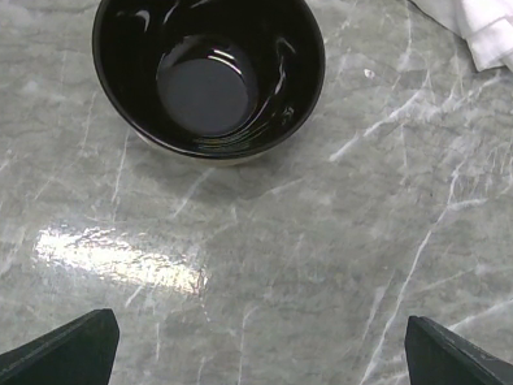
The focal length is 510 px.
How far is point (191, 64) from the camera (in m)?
0.29
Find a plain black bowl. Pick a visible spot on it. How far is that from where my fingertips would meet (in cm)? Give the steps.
Where the fingertips would meet: at (259, 325), depth ≈ 14.9 cm
Plain black bowl: at (208, 46), depth ≈ 29.4 cm
Ahead = object depth - fingertip depth = 29.4 - 14.9 = 14.5 cm
Right of the fingertips ≈ -3.6 cm
Down from the fingertips ≈ -14.5 cm
Total distance = √(ahead² + right² + down²) = √(14.5² + (-3.6)² + (-14.5)²) = 20.8 cm
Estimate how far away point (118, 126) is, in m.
0.29
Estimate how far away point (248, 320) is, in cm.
29.3
